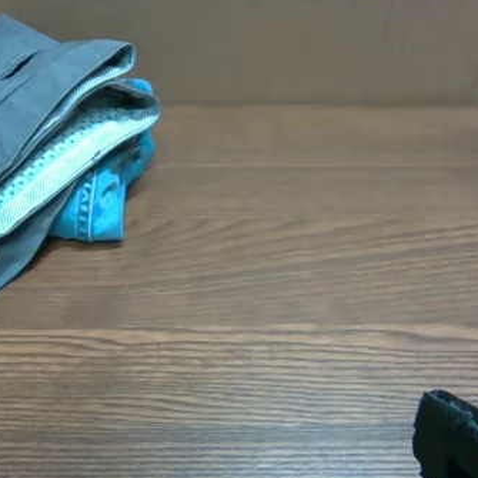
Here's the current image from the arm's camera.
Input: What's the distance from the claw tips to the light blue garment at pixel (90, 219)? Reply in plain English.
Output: From the fingertips, the distance to the light blue garment at pixel (90, 219) comes to 28.0 centimeters.
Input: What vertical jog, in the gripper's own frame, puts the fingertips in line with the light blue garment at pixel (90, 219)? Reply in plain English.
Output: The up/down offset of the light blue garment at pixel (90, 219) from the tool axis, in the gripper's own frame, is 6.8 centimeters down.
